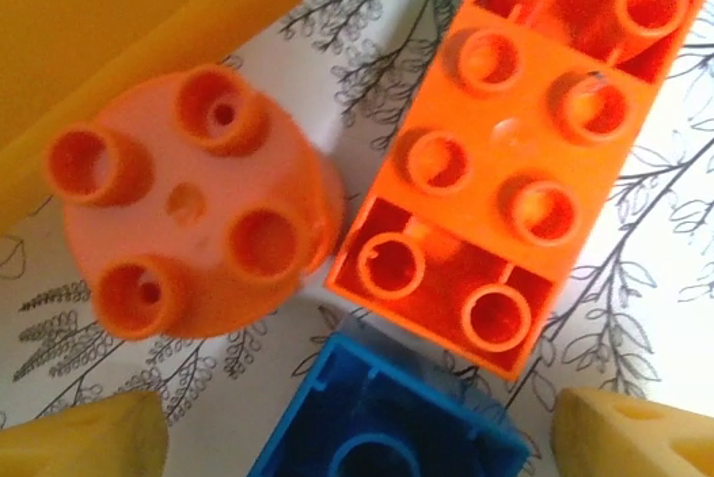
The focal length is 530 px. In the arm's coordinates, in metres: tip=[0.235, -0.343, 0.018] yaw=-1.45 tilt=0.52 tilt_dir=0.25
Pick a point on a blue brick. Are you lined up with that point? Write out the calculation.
Blue brick: pixel (380, 469)
Spot straight below the gripper: (360, 412)
Gap right in the image ~ 0.003 m
Gap up in the image ~ -0.004 m
Image right, in the arm's axes = (cos(yaw), sin(yaw)) = (cos(-1.45), sin(-1.45)) = (0.121, -0.993)
Image up, in the arm's axes = (-sin(yaw), cos(yaw)) = (0.993, 0.121)
Move = gap right * image right + gap up * image up = 0.003 * (0.121, -0.993) + (-0.004) * (0.993, 0.121) = (-0.004, -0.003) m
Target = tip + move = (0.235, -0.343) + (-0.004, -0.003) = (0.231, -0.346) m
Distance to move = sqrt((-0.004)**2 + (-0.003)**2) = 0.005 m
Lined up (within 0.02 m)? 0.005 < 0.02, so yes
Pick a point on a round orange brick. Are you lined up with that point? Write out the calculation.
Round orange brick: pixel (190, 218)
Spot straight below the gripper: (360, 412)
Gap right in the image ~ -0.016 m
Gap up in the image ~ 0.032 m
Image right, in the arm's axes = (cos(yaw), sin(yaw)) = (cos(-1.45), sin(-1.45)) = (0.121, -0.993)
Image up, in the arm's axes = (-sin(yaw), cos(yaw)) = (0.993, 0.121)
Move = gap right * image right + gap up * image up = -0.016 * (0.121, -0.993) + 0.032 * (0.993, 0.121) = (0.030, 0.020) m
Target = tip + move = (0.235, -0.343) + (0.030, 0.020) = (0.265, -0.323) m
Distance to move = sqrt(0.030**2 + 0.020**2) = 0.036 m
Lined up (within 0.02 m)? 0.036 >= 0.02, so no
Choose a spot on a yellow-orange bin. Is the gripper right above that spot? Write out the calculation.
Yellow-orange bin: pixel (75, 41)
Spot straight below the gripper: (360, 412)
Gap right in the image ~ -0.031 m
Gap up in the image ~ 0.054 m
Image right, in the arm's axes = (cos(yaw), sin(yaw)) = (cos(-1.45), sin(-1.45)) = (0.121, -0.993)
Image up, in the arm's axes = (-sin(yaw), cos(yaw)) = (0.993, 0.121)
Move = gap right * image right + gap up * image up = -0.031 * (0.121, -0.993) + 0.054 * (0.993, 0.121) = (0.050, 0.037) m
Target = tip + move = (0.235, -0.343) + (0.050, 0.037) = (0.285, -0.306) m
Distance to move = sqrt(0.050**2 + 0.037**2) = 0.062 m
Lined up (within 0.02 m)? 0.062 >= 0.02, so no
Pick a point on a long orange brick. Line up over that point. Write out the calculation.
Long orange brick: pixel (523, 136)
Spot straight below the gripper: (360, 412)
Gap right in the image ~ 0.026 m
Gap up in the image ~ 0.044 m
Image right, in the arm's axes = (cos(yaw), sin(yaw)) = (cos(-1.45), sin(-1.45)) = (0.121, -0.993)
Image up, in the arm's axes = (-sin(yaw), cos(yaw)) = (0.993, 0.121)
Move = gap right * image right + gap up * image up = 0.026 * (0.121, -0.993) + 0.044 * (0.993, 0.121) = (0.047, -0.020) m
Target = tip + move = (0.235, -0.343) + (0.047, -0.020) = (0.282, -0.363) m
Distance to move = sqrt(0.047**2 + (-0.020)**2) = 0.051 m
Already lined up (within 0.02 m)? 0.051 >= 0.02, so no
